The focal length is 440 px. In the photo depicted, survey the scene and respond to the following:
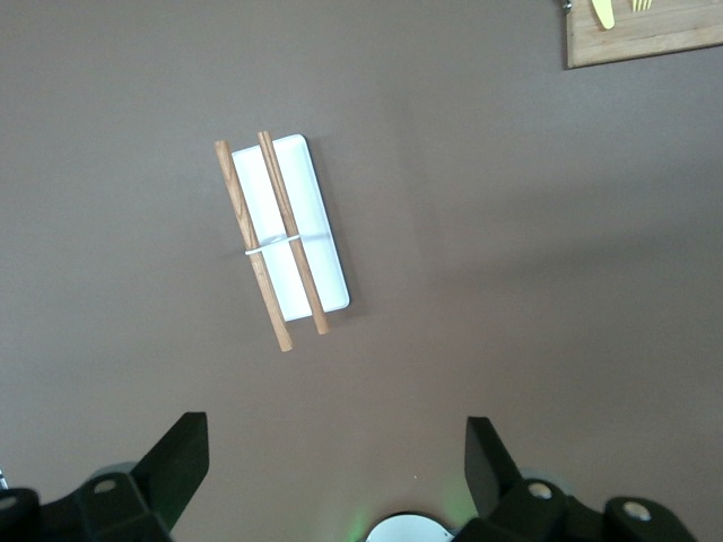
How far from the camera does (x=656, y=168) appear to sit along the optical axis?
551mm

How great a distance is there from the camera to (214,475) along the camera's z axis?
701mm

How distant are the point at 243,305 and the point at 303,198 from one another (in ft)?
0.59

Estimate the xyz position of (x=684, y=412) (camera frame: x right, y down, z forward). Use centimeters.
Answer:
(45.9, 19.7, 62.5)

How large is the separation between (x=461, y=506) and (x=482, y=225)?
17.44 inches

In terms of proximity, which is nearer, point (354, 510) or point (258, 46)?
point (258, 46)

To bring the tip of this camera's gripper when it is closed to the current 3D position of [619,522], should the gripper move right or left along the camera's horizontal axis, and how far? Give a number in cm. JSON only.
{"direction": "right", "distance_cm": 6.6}

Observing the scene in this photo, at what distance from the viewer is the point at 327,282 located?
1.999ft

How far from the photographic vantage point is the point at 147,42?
0.55 metres

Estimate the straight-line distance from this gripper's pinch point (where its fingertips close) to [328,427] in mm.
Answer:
532

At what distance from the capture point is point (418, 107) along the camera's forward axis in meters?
0.55

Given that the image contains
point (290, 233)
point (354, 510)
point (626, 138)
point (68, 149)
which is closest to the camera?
point (290, 233)

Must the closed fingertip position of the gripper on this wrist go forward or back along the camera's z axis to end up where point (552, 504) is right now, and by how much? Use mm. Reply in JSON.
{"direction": "back", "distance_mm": 63}

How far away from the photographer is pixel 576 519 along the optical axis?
101 mm

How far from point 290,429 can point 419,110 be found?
49.7 cm

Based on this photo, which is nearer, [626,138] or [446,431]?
[626,138]

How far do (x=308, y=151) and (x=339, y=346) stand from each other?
10.77 inches

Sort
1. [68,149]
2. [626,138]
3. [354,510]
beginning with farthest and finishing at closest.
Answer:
[354,510] > [68,149] > [626,138]

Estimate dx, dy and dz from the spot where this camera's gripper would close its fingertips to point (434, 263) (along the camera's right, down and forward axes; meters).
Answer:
(0.105, -0.079, 0.433)

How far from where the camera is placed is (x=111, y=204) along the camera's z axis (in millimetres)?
607

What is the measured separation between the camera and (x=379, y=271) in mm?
605

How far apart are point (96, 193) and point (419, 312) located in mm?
479

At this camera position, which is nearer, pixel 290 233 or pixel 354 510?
pixel 290 233

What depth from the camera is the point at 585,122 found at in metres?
0.54

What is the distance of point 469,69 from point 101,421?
74.9 centimetres

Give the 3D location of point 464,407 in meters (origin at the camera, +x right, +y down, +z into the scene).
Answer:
(0.147, 0.194, 0.645)

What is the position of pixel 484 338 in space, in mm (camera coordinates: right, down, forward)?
(168, 88, 618)
